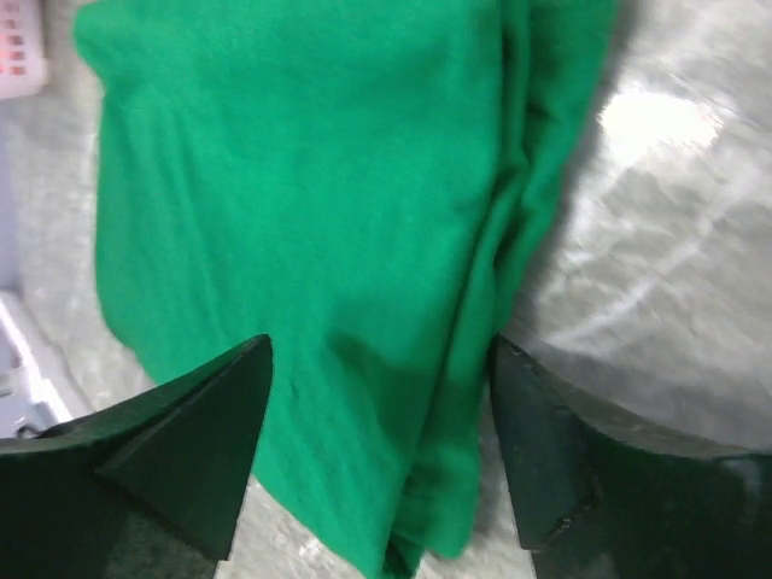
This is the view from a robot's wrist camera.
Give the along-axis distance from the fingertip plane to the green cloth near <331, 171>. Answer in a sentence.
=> Along the gripper's pointing direction, the green cloth near <331, 171> lies ahead of the fingertips by 41 mm.
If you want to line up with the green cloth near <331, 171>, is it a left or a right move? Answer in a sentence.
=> With the gripper as reference, the green cloth near <331, 171> sits to the left.
